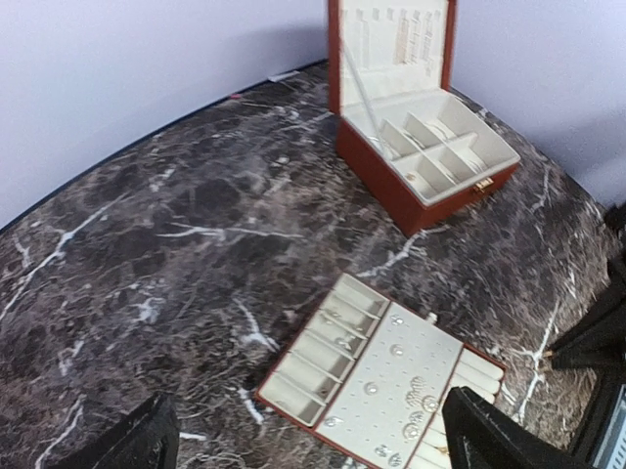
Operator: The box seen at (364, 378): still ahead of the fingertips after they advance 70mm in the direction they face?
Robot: Yes
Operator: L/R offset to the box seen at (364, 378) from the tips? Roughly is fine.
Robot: Right by 51mm
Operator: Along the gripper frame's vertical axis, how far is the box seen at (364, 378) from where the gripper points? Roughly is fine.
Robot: Down by 146mm
